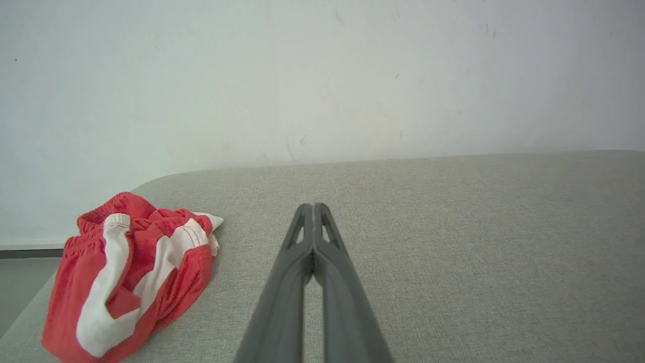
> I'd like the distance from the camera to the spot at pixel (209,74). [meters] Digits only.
0.49
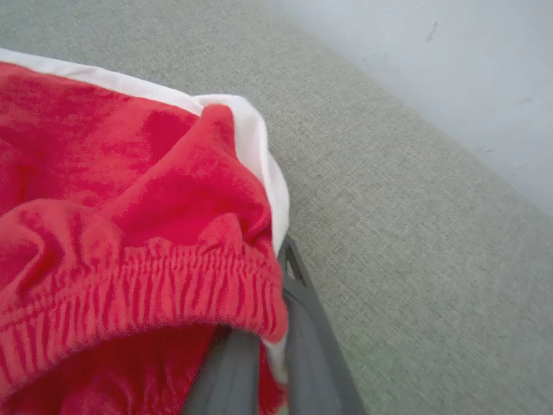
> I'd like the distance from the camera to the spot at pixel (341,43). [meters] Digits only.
0.33
